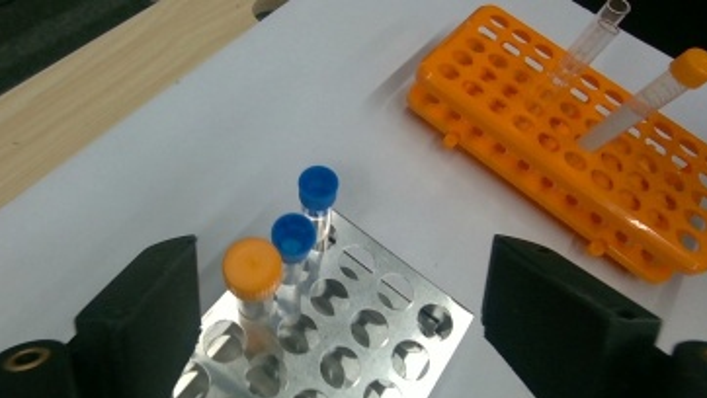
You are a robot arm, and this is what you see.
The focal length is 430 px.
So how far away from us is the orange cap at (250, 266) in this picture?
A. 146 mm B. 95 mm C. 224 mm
A. 146 mm

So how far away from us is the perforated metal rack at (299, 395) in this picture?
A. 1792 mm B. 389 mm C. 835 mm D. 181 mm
D. 181 mm

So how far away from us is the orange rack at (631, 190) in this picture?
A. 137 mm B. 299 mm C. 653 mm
B. 299 mm

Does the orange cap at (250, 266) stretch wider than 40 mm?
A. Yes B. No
B. No

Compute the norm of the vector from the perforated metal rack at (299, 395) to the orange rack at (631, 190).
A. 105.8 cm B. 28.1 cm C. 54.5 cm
B. 28.1 cm

